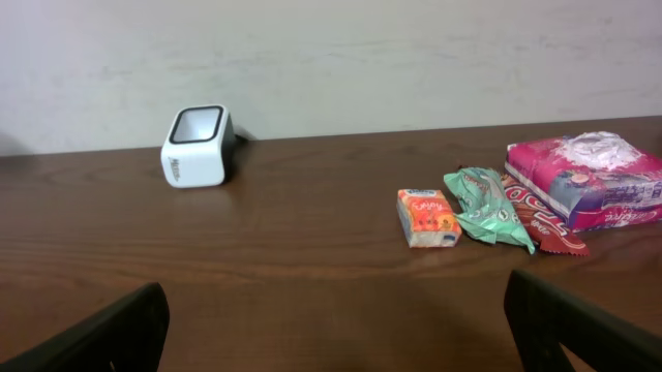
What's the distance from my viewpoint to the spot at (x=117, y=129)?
Looks like 62.8 centimetres.
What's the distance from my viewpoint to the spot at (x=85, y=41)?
Looks like 54.7 centimetres.
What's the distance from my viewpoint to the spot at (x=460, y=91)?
Looks like 57.0 centimetres.
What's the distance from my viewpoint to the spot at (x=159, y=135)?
Looks like 63.2 centimetres.
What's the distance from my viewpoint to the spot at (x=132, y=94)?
Looks like 59.1 centimetres.
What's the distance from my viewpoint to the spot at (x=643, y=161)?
Looks like 35.1 centimetres.
